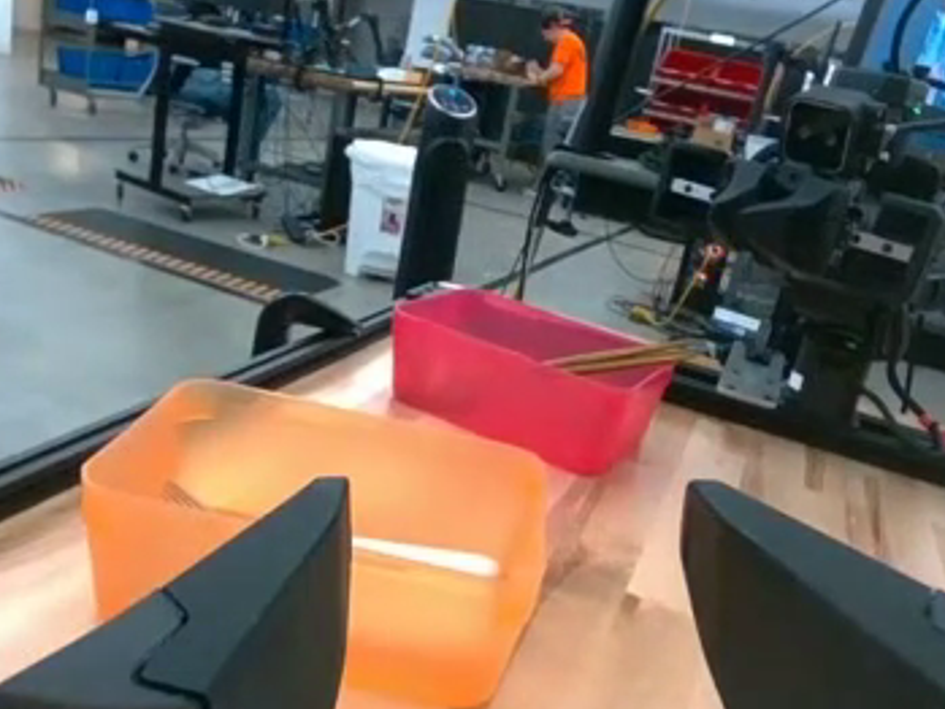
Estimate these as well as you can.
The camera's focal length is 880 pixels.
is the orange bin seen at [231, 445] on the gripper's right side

no

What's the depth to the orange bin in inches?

17.5 in

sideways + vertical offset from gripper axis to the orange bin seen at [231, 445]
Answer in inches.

4.6 in left; 5.4 in down

